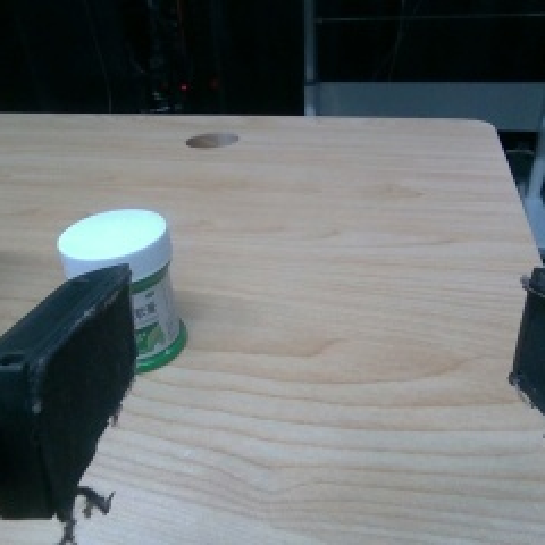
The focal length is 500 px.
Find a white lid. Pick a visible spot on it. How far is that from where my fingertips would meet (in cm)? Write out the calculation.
Where the fingertips would meet: at (315, 300), depth ≈ 11.2 cm
White lid: at (119, 237), depth ≈ 18.3 cm
Forward = object depth - fingertip depth = 18.3 - 11.2 = 7.1 cm
Right of the fingertips ≈ -6.7 cm
Down from the fingertips ≈ -1.9 cm
Straight-line distance = √(forward² + right² + down²) = √(7.1² + (-6.7)² + (-1.9)²) = 9.9 cm
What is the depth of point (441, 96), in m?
1.50
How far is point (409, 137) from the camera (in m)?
0.44
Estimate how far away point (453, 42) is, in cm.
187.6
